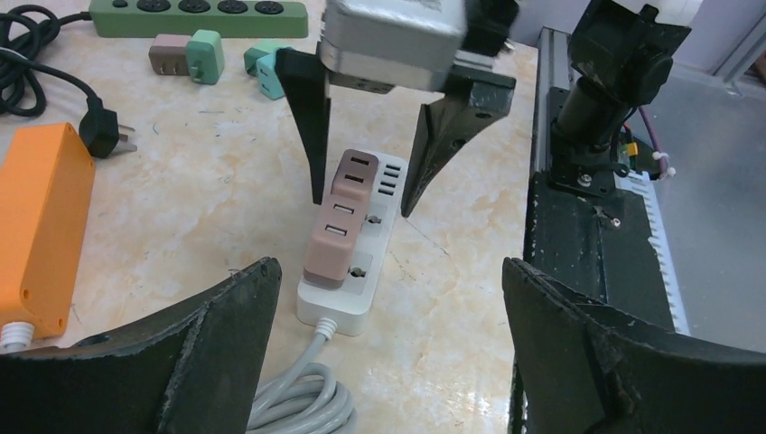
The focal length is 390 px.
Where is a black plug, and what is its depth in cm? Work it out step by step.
Pixel: (105, 136)
Endpoints: (88, 149), (117, 119)
Span in the image = sqrt((117 - 88)^2 + (149 - 119)^2) = 42 px
Actual span: about 3.3 cm
Depth = focal length * actual span / span in the image = 390 * 3.3 / 42 = 30.6 cm
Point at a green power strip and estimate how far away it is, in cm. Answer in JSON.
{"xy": [120, 20], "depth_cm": 45.0}
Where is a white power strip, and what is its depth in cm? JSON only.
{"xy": [341, 305], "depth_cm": 24.7}
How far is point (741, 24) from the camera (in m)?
0.59
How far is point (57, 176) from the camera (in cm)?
26.2
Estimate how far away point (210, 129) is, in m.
0.38
